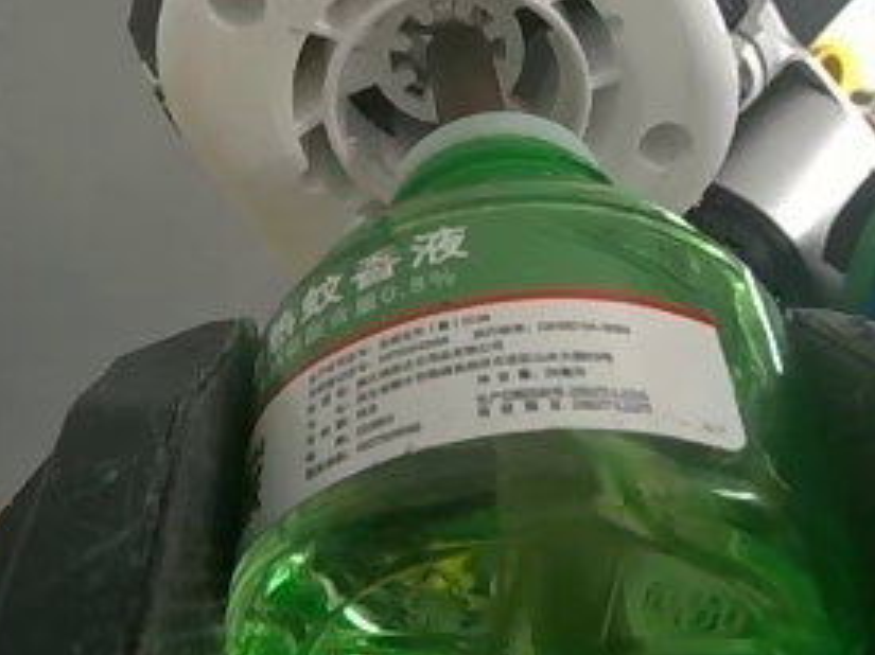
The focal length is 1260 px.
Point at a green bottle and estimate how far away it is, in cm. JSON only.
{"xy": [520, 503], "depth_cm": 7.4}
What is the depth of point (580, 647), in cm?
8.3
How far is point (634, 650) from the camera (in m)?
0.084
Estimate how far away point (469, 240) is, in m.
0.086
